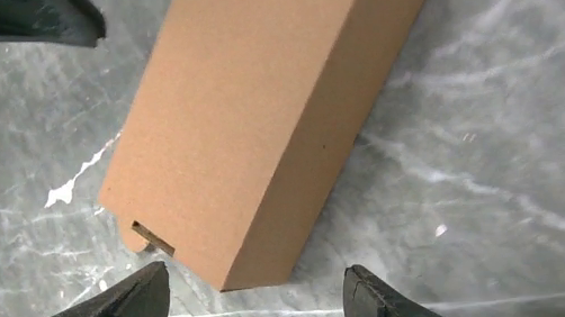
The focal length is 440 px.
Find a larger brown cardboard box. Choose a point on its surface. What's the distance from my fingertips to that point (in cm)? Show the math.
Where the fingertips would meet: pixel (263, 268), depth ≈ 14.9 cm
Larger brown cardboard box: pixel (278, 46), depth ≈ 18.2 cm
Forward = object depth − fingertip depth = 18.2 − 14.9 = 3.3 cm
Right of the fingertips ≈ 0.5 cm
Down from the fingertips ≈ -8.8 cm
Distance = √(forward² + right² + down²) = √(3.3² + 0.5² + (-8.8)²) = 9.4 cm
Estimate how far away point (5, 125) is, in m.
0.38
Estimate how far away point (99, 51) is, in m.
0.32
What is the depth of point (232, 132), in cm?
19.2
